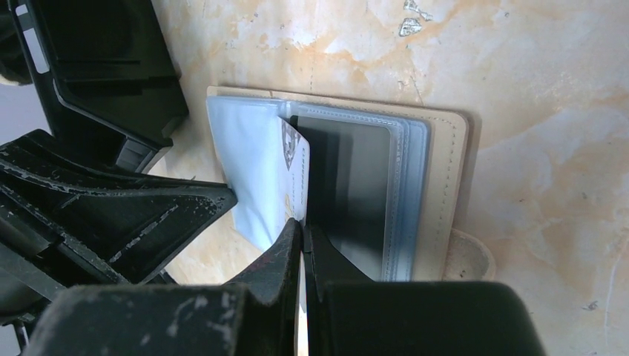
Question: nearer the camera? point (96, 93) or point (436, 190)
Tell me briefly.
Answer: It looks like point (436, 190) is nearer.

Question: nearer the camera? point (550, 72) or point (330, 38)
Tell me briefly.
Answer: It looks like point (550, 72) is nearer.

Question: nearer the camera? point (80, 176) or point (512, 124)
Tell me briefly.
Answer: It looks like point (512, 124) is nearer.

